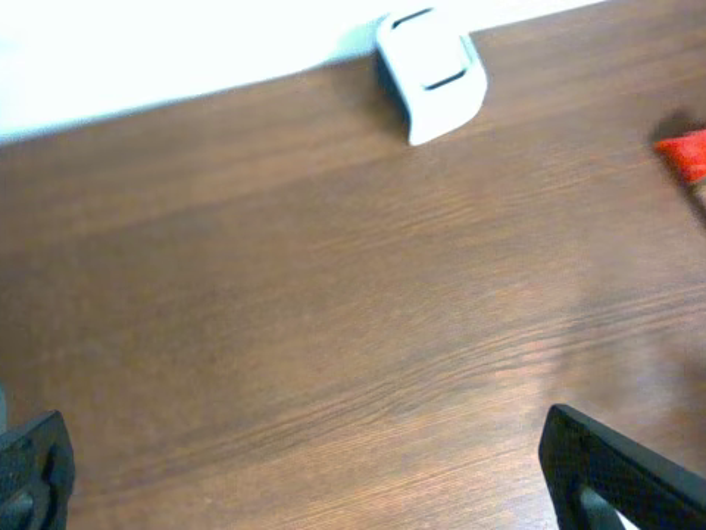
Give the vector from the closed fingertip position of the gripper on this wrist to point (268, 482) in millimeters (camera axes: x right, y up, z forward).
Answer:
(-69, -167, 340)

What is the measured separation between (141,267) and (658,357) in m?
0.543

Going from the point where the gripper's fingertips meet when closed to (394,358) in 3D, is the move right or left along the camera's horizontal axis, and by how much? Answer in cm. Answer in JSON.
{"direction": "right", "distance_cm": 5.1}

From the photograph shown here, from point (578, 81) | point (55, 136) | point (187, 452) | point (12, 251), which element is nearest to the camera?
point (187, 452)

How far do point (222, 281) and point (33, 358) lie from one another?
0.668 ft

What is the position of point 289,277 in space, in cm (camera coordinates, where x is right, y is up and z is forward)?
(-6.9, -1.3, 50.3)

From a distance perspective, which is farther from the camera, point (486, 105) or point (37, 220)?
point (486, 105)

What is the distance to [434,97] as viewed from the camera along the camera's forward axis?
1.710 feet

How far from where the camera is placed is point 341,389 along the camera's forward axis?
1.540ft

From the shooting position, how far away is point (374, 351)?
19.12 inches

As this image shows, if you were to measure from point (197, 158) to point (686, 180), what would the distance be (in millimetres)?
568

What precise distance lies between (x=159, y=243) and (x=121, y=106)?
19.1cm

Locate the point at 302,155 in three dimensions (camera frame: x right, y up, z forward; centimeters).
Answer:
(-6.0, 12.8, 55.6)

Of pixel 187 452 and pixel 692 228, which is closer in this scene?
pixel 187 452

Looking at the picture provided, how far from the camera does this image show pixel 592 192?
1.876ft

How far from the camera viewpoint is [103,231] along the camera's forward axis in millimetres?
501

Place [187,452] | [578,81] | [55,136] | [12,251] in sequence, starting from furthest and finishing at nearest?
[578,81], [55,136], [12,251], [187,452]

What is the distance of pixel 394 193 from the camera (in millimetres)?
549

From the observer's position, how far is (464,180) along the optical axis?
1.845 ft

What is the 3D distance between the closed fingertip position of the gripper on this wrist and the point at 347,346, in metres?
0.393

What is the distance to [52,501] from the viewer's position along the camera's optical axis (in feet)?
0.280

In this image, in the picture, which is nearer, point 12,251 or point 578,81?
point 12,251

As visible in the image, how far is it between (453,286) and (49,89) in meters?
0.494

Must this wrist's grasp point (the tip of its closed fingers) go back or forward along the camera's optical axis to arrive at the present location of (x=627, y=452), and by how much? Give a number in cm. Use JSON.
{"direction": "back", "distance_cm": 1.8}

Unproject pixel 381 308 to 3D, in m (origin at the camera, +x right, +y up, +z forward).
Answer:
(0.029, -0.045, 0.502)

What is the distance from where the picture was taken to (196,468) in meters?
0.431

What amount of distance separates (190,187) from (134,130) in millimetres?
107
